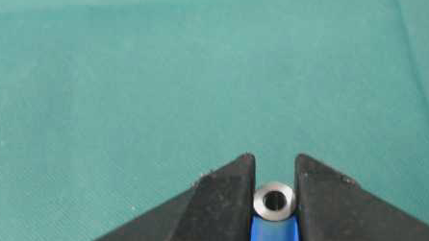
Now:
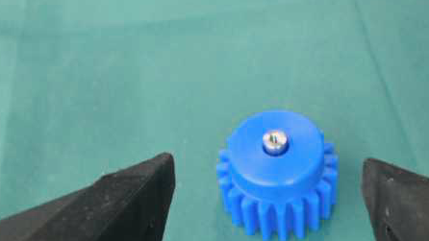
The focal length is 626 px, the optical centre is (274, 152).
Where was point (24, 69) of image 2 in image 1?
out of view
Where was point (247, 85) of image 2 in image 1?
[231, 112]
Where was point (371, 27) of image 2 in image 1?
[415, 31]
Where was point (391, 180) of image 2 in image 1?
on the gripper
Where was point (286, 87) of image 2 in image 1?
[287, 119]
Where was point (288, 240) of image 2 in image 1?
out of view
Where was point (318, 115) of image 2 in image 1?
hidden
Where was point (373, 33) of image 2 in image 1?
[417, 41]
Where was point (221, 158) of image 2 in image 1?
out of view
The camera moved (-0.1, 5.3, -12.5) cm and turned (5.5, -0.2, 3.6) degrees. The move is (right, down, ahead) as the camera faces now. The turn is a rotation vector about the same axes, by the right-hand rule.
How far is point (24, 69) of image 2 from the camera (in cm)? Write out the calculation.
Same point in image 1: out of view, so can't triangulate
Depth ≈ 42.0 cm
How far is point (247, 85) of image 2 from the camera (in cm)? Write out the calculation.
Same point in image 1: (231, 112)
Lens distortion: small
Without the rotation = (231, 112) rotated by (-5.5, 0.2, -3.6) degrees = (233, 175)
Parallax in y = 175 − 85 = 90 px
Pixels from centre = 175 − 152 = 23 px
Depth = (focal length × move down − pixels from centre × move ahead) / parallax = (626 × 5.3 − 23 × (-12.5)) / 90 = (3317.8 − (-287.5)) / 90 = 3605.3 / 90 = 40.1 cm
